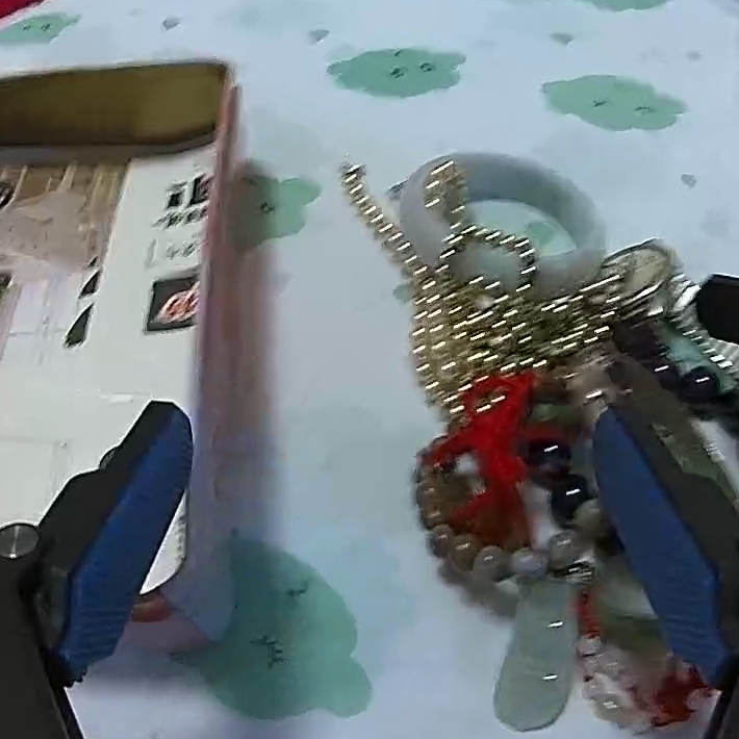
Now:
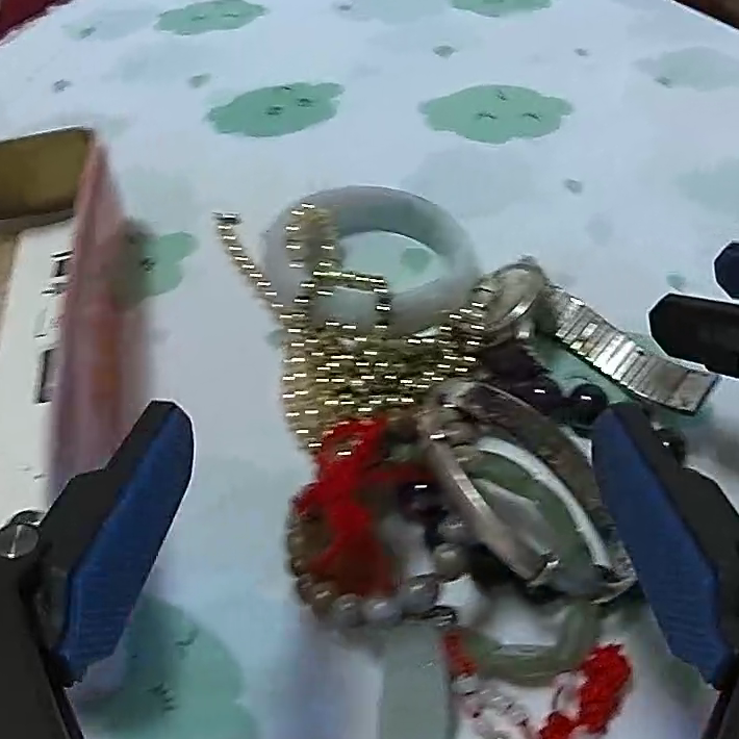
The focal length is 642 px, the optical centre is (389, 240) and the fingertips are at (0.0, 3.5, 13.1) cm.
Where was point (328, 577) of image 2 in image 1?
[464, 530]
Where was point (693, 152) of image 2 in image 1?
out of view
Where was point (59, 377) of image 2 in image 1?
[202, 301]
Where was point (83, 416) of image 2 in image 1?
[218, 345]
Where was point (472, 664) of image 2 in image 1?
[595, 626]
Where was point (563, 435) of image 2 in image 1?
[681, 413]
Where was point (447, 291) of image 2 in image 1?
[575, 264]
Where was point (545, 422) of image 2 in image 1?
[668, 398]
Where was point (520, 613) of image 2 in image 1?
[631, 583]
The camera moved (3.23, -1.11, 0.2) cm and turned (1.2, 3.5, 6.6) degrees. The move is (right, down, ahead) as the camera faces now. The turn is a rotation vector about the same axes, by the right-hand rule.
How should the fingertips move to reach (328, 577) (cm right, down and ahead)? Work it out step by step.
Match in image 1: (464, 530)
Lens distortion: too large to triangulate
Depth ≈ 13.6 cm
Right of the camera ≈ -1.4 cm
Down from the camera ≈ 7.9 cm
Offset = (right, down, depth) − fingertips = (-1.4, 7.9, 13.6) − (0.0, 3.5, 13.1) = (-1.4, 4.4, 0.5) cm
If I closed now, would that point be between the fingertips? no
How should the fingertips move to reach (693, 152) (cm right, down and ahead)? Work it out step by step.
Match in image 1: out of view, so can't triangulate
Depth ≈ 27.0 cm
Right of the camera ≈ 14.0 cm
Down from the camera ≈ -4.1 cm
Offset = (right, down, depth) − fingertips = (14.0, -4.1, 27.0) − (0.0, 3.5, 13.1) = (14.0, -7.6, 13.9) cm
If I closed now, would that point be between the fingertips? no
